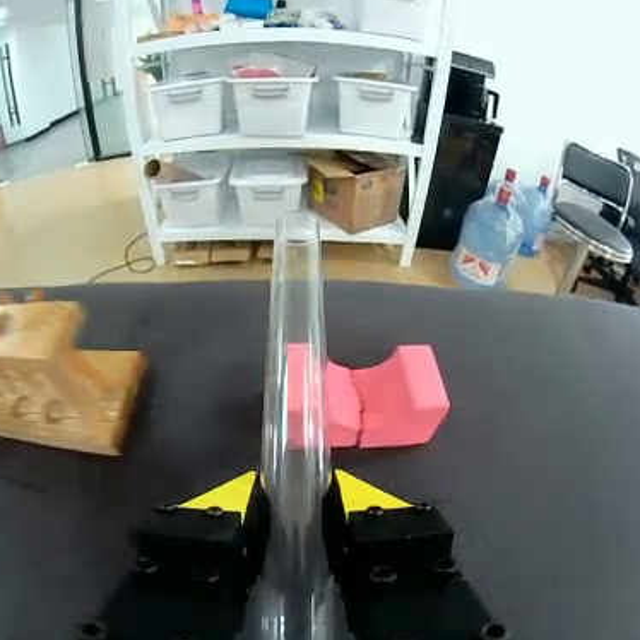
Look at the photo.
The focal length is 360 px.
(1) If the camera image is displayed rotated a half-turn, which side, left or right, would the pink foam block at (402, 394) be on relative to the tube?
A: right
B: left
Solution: B
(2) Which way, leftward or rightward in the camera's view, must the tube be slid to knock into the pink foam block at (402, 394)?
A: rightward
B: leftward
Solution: A
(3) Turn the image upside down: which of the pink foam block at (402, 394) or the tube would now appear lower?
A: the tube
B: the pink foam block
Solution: B
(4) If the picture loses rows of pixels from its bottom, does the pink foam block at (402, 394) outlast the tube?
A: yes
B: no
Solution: A
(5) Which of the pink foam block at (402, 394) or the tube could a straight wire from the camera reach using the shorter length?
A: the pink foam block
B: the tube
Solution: B
